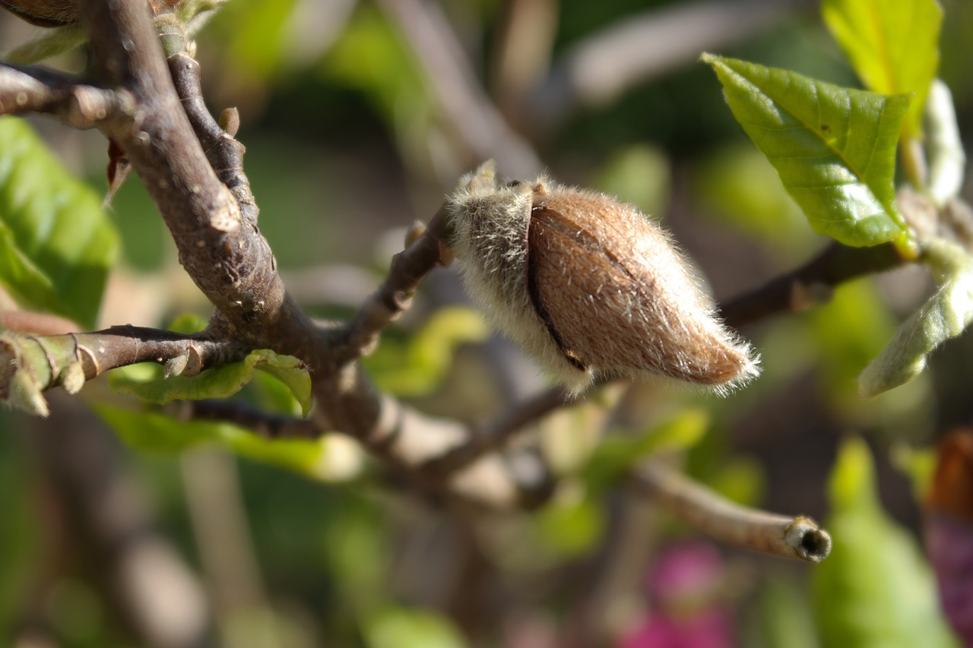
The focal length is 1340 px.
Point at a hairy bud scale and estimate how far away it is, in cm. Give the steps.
Position in the image: (589, 285)
Edges: (448, 203), (746, 378)
Apparent size = sqrt((746 - 448)**2 + (378 - 203)**2) = 346 px
True size ~ 2.7 cm
Distance = focal length * true size / apparent size = 1340 * 2.7 / 346 = 10.5 cm
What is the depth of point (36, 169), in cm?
14.2
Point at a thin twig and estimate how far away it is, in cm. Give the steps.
Position in the image: (732, 516)
Edges: (632, 477), (827, 554)
Apparent size = sqrt((827 - 632)**2 + (554 - 477)**2) = 210 px
True size ~ 2.1 cm
Distance = focal length * true size / apparent size = 1340 * 2.1 / 210 = 13.4 cm
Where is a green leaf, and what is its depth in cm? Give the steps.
Position in the image: (232, 437)
Edges: (98, 412), (359, 465)
Apparent size = sqrt((359 - 98)**2 + (465 - 412)**2) = 266 px
True size ~ 2.8 cm
Distance = focal length * true size / apparent size = 1340 * 2.8 / 266 = 14.1 cm
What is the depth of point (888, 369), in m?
0.106
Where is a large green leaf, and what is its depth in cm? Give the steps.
Position in the image: (872, 570)
Edges: (843, 446), (893, 646)
Apparent size = sqrt((893 - 843)**2 + (646 - 446)**2) = 206 px
True size ~ 2.3 cm
Distance = focal length * true size / apparent size = 1340 * 2.3 / 206 = 15.0 cm
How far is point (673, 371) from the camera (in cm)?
10.6
